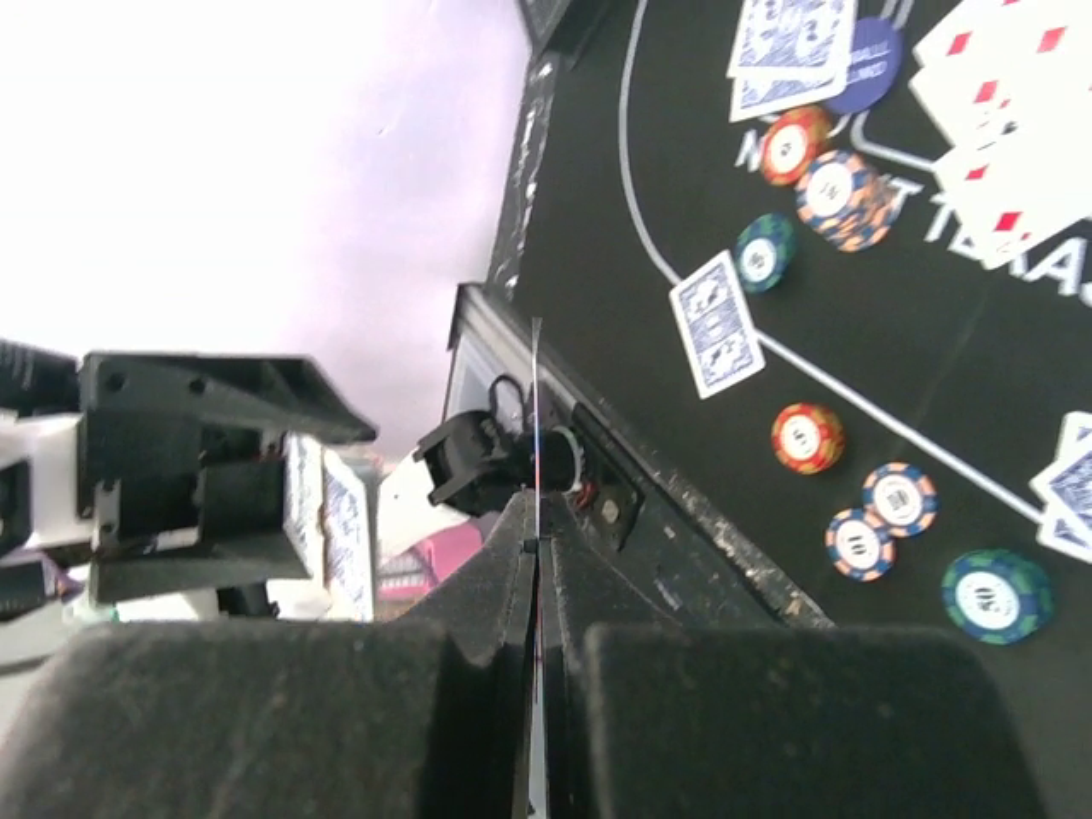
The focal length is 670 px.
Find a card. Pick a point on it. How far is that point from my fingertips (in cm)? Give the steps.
Where the fingertips would meet: pixel (540, 505), depth ≈ 14.9 cm
Card: pixel (714, 323), depth ≈ 47.8 cm
Ahead = object depth - fingertip depth = 47.8 - 14.9 = 32.9 cm
Right of the fingertips ≈ 12.1 cm
Down from the fingertips ≈ -8.6 cm
Straight-line distance = √(ahead² + right² + down²) = √(32.9² + 12.1² + (-8.6)²) = 36.1 cm
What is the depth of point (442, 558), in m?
0.793
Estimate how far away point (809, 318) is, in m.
0.408
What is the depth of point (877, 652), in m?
0.033
